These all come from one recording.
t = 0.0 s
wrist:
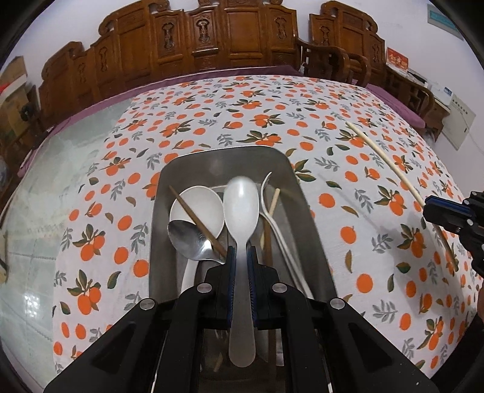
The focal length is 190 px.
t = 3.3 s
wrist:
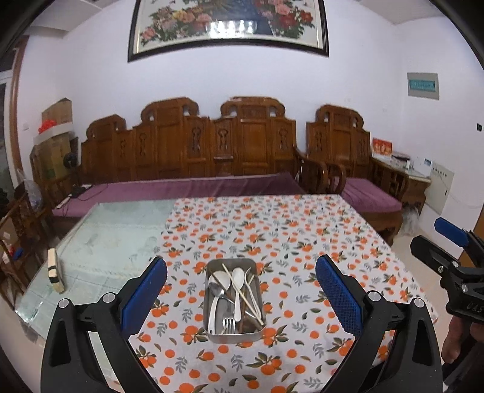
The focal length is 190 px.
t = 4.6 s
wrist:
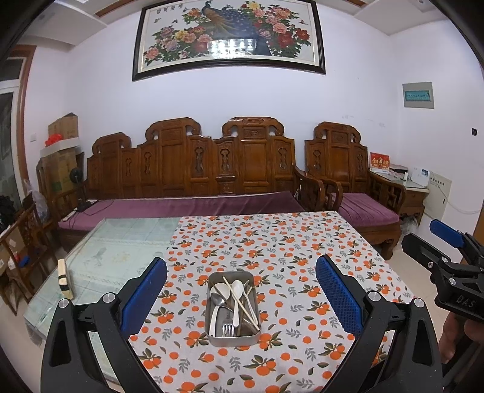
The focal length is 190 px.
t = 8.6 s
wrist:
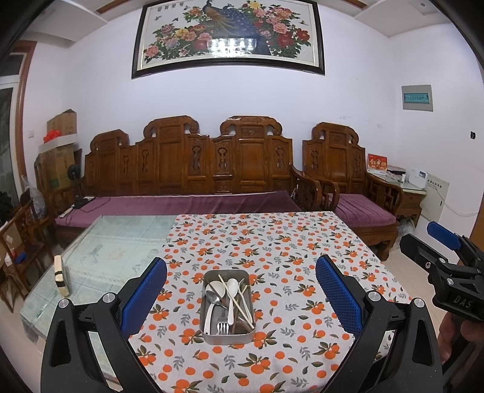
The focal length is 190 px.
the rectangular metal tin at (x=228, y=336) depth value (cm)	32
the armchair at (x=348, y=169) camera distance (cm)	154
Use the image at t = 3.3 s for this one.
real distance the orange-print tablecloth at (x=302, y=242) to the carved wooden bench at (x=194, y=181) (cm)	101
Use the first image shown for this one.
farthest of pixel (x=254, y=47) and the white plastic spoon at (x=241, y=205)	pixel (x=254, y=47)
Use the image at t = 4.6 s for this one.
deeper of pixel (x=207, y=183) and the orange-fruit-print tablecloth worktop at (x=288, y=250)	pixel (x=207, y=183)
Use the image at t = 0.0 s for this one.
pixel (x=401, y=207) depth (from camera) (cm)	20
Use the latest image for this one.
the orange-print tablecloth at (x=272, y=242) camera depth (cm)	72
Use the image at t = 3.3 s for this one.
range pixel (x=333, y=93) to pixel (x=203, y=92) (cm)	114
